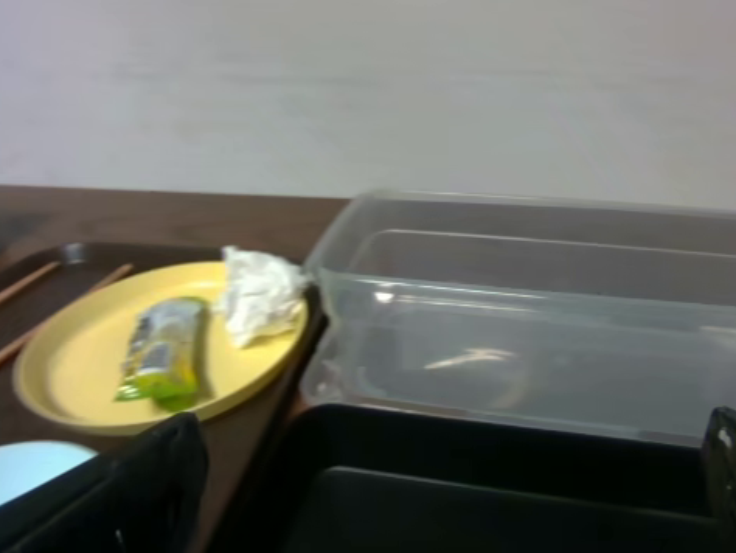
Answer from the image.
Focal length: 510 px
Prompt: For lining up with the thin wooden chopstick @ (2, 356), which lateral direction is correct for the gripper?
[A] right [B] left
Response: B

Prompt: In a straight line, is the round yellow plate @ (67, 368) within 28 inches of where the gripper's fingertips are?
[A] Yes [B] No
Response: A

